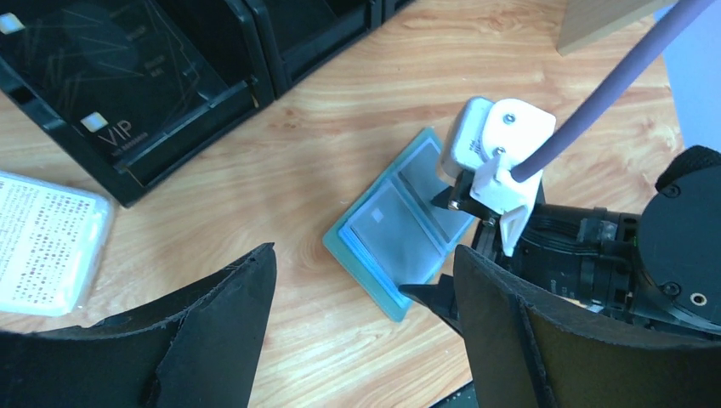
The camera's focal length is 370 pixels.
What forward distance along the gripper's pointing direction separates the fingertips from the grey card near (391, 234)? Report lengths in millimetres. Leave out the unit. 103
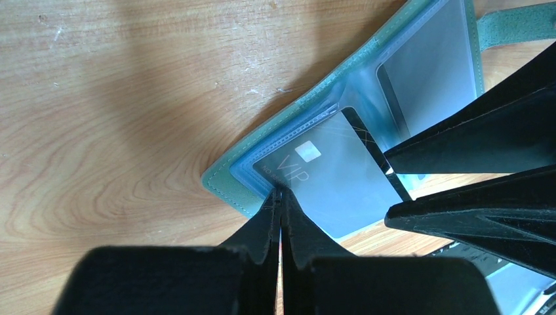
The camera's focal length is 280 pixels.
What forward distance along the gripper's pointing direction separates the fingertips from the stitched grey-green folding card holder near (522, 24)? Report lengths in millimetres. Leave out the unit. 62
